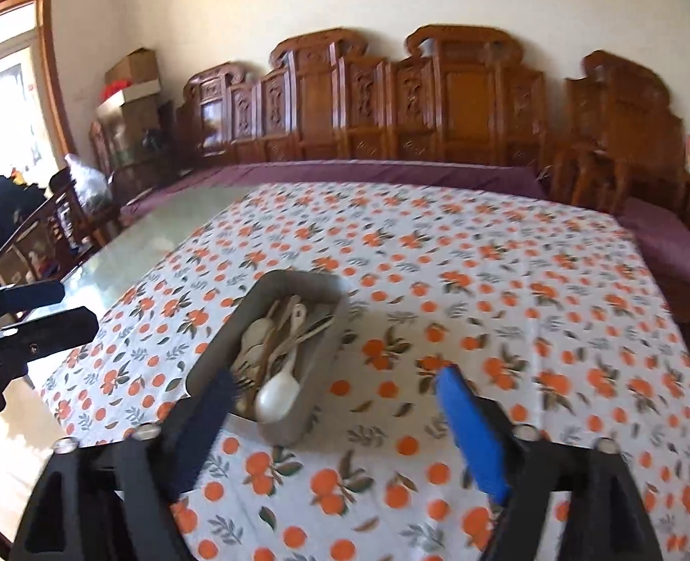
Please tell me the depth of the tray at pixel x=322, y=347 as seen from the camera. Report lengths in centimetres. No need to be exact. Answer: Roughly 30 centimetres
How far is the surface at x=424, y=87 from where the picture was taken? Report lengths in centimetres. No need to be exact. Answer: Roughly 113 centimetres
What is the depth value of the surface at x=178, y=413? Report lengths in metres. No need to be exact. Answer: Roughly 0.08 metres
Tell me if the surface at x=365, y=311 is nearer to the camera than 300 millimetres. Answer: No
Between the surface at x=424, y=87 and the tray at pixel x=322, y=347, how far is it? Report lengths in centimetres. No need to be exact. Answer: Roughly 127 centimetres
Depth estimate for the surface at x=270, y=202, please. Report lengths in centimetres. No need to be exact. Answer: Roughly 75 centimetres
